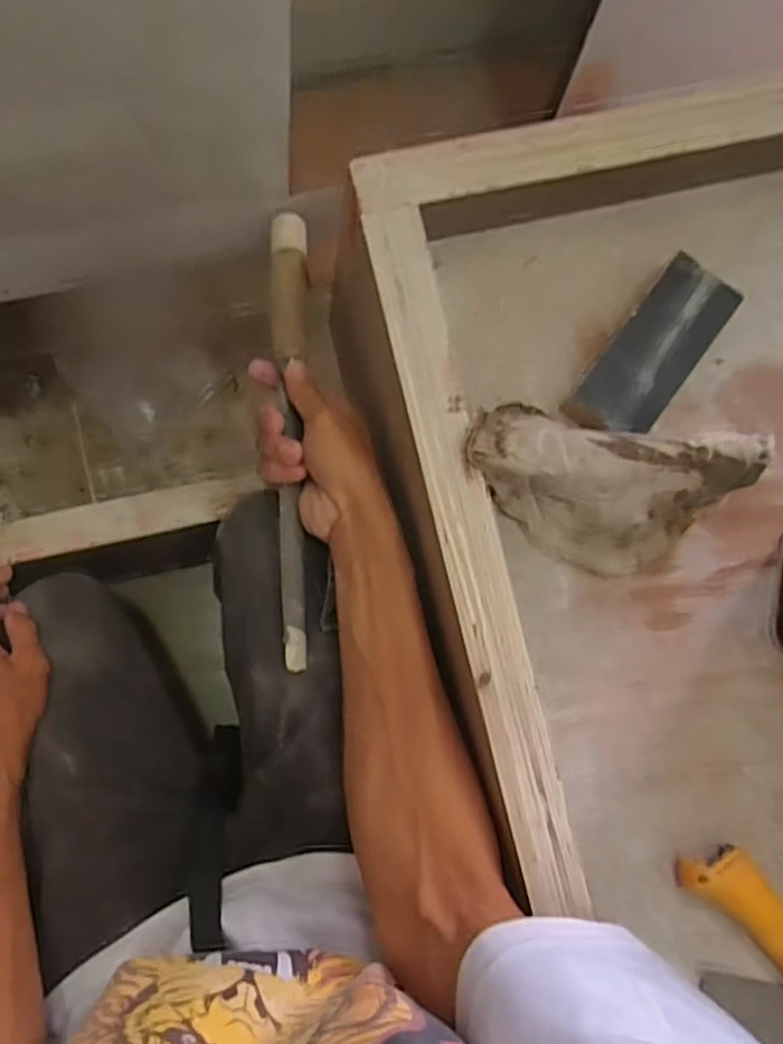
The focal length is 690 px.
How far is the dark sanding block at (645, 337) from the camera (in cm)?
44.1
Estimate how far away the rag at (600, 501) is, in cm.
41.7
